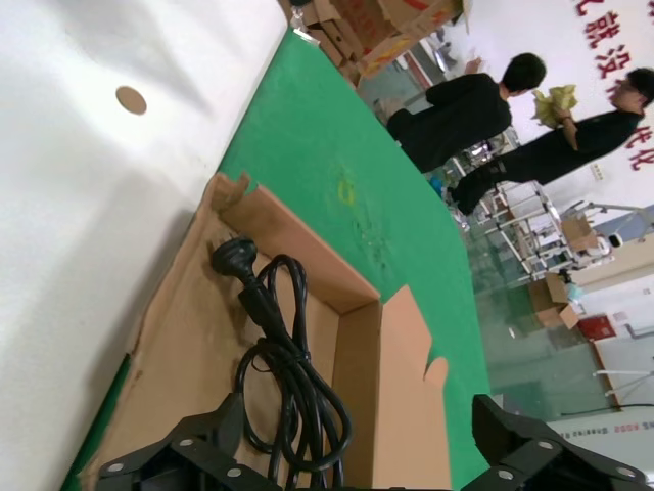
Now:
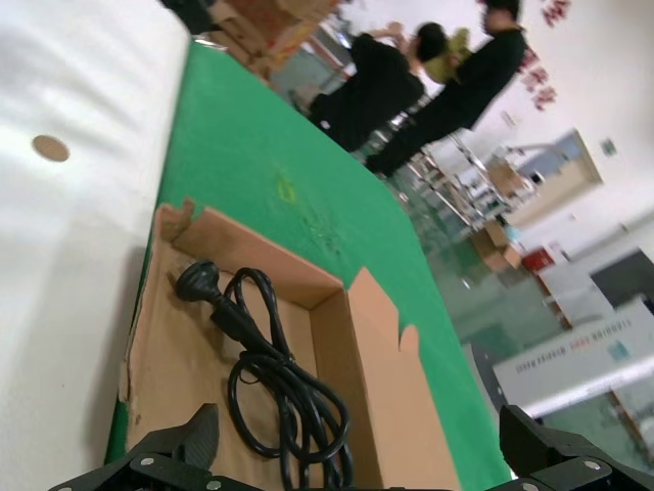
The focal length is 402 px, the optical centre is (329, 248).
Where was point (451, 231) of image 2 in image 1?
[508, 275]
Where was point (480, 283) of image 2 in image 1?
[527, 336]
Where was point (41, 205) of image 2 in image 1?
[108, 149]
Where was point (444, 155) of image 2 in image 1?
[517, 196]
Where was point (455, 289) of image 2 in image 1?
[498, 335]
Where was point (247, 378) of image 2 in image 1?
[259, 366]
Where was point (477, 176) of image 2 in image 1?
[549, 225]
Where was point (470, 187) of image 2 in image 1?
[539, 235]
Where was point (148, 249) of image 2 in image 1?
[195, 214]
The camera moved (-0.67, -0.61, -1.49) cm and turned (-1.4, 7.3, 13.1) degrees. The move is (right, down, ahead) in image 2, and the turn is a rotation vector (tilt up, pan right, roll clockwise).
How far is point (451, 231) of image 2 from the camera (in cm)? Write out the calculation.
Same point in image 1: (508, 275)
Lens distortion: small
Corrected for the turn = (508, 275) rotated by (1.4, -7.3, -13.1) degrees = (450, 231)
Parallax in x = 450 - 451 = -1 px, too small to triangulate
Depth by eye: about 479.6 cm
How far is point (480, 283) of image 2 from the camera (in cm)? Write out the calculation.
Same point in image 1: (527, 336)
Lens distortion: small
Corrected for the turn = (527, 336) rotated by (1.4, -7.3, -13.1) degrees = (479, 283)
Parallax in x = 479 - 480 = -1 px, too small to triangulate
Depth by eye: about 440.5 cm
